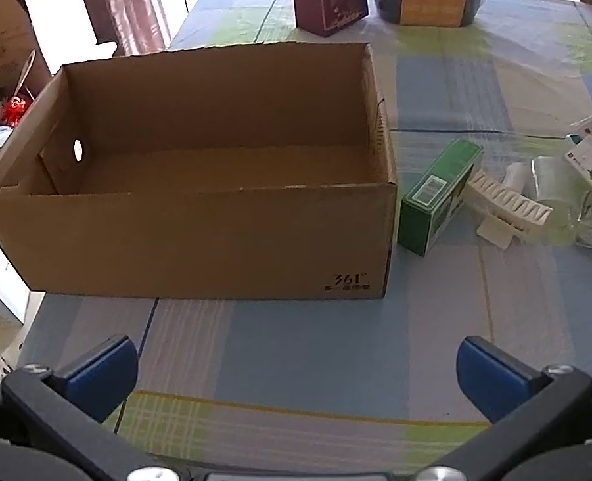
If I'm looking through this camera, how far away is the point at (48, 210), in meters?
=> 0.338 m.
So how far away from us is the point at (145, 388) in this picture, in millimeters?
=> 370 mm.
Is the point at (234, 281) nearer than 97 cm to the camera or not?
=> Yes.
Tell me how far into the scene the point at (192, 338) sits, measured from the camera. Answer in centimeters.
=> 39.8 cm.
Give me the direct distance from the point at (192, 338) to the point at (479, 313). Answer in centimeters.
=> 24.3 cm.
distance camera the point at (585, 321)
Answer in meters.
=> 0.376 m.
